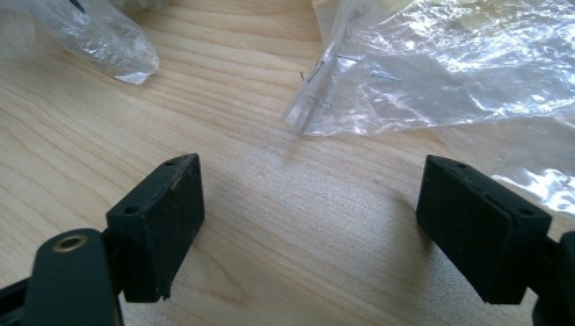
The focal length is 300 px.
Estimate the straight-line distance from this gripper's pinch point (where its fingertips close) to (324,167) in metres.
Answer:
0.007

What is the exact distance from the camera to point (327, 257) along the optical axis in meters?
0.098

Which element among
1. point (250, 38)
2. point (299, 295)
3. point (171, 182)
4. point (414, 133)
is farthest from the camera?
point (250, 38)

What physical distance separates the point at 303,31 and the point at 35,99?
12.4 centimetres

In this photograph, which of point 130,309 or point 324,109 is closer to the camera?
point 130,309

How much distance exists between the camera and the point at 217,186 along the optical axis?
109 millimetres

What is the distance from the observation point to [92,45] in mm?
140

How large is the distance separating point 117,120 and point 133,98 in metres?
0.012

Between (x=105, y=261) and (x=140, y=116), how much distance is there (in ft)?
0.277

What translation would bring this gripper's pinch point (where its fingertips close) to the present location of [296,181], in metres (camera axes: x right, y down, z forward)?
(-0.005, 0.000, -0.002)

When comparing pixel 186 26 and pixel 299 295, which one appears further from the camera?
pixel 186 26

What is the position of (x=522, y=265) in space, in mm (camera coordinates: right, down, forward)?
(50, 22, 62)

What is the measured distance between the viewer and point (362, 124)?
0.122 m

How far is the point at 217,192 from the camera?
10.8 centimetres

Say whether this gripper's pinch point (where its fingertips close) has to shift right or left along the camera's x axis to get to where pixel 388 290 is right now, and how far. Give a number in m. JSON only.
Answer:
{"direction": "right", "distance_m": 0.023}

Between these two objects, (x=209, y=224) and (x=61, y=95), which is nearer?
(x=209, y=224)

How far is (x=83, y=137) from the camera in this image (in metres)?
0.118

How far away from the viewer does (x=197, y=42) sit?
0.143m

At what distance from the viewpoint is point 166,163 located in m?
0.081

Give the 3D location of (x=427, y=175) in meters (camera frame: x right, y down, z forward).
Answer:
(0.041, 0.004, 0.086)

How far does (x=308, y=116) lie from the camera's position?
12.4 cm

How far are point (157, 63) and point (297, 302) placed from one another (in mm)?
119

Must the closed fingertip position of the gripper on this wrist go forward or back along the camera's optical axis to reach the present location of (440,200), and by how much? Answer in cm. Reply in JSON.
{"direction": "back", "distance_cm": 3.2}

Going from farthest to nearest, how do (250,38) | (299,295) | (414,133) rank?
(250,38) > (414,133) > (299,295)

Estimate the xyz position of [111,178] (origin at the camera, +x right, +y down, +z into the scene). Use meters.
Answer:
(-0.066, 0.006, 0.110)

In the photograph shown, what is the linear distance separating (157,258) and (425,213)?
7.9cm

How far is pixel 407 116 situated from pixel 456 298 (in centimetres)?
7.0
